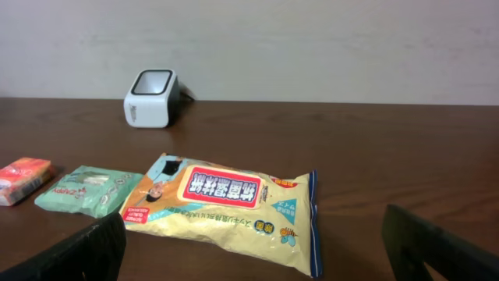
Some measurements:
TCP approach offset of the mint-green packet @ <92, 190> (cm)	18
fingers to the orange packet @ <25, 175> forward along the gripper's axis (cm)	22
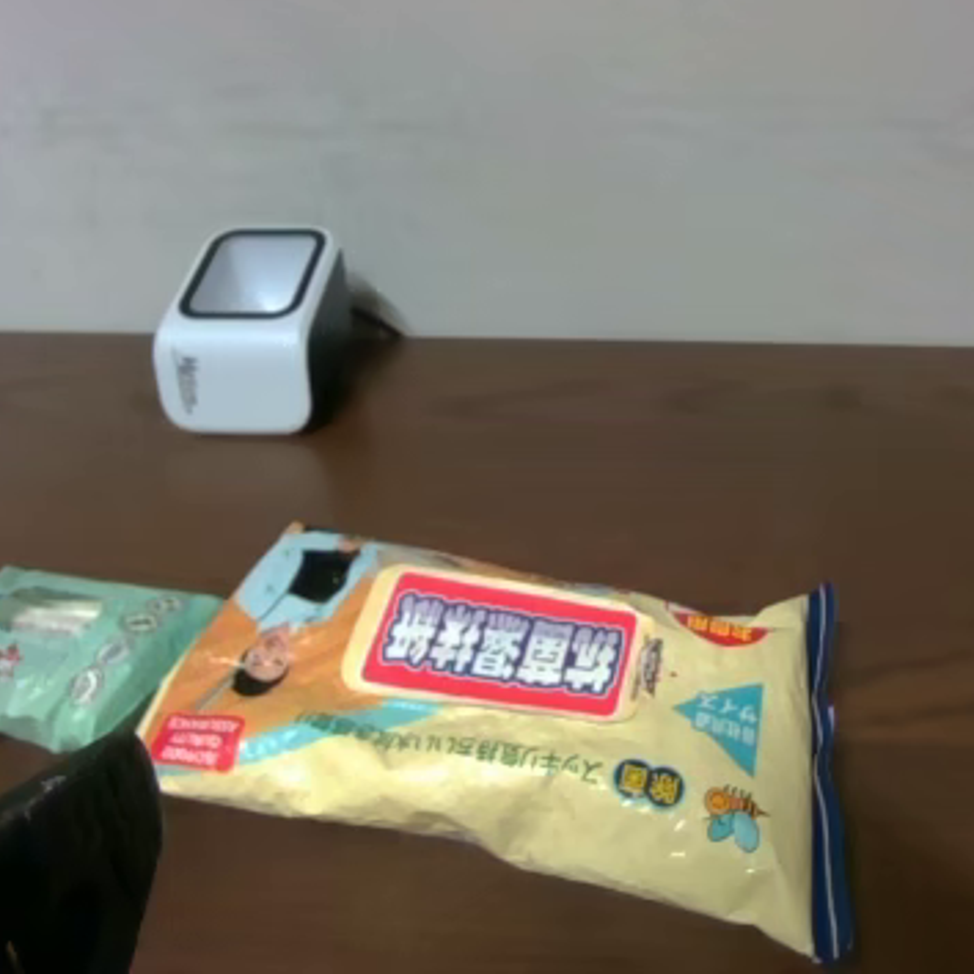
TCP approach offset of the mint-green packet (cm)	18
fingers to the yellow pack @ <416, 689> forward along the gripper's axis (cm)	15
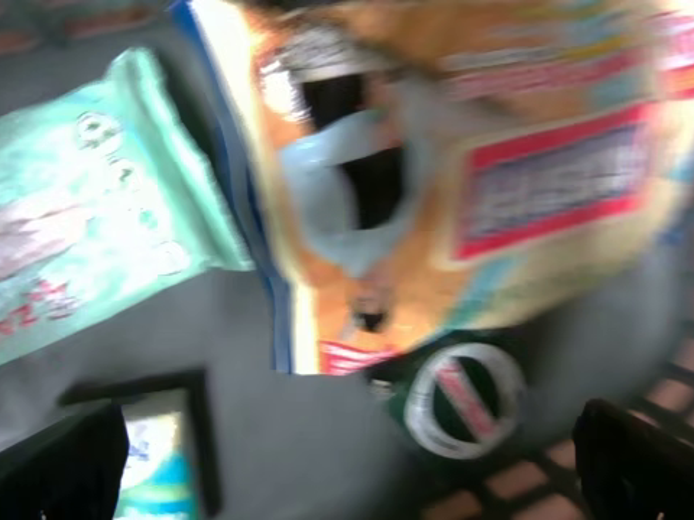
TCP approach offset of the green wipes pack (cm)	7
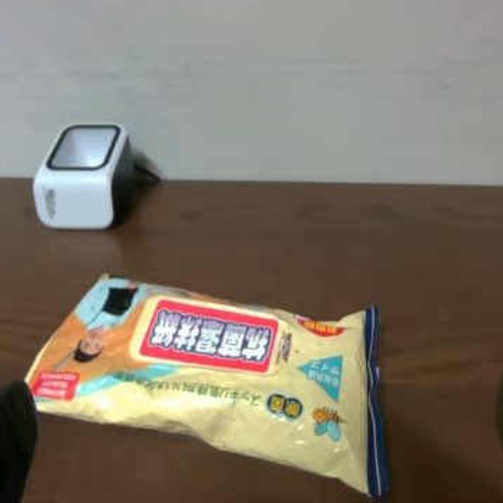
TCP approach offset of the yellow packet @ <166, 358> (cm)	15
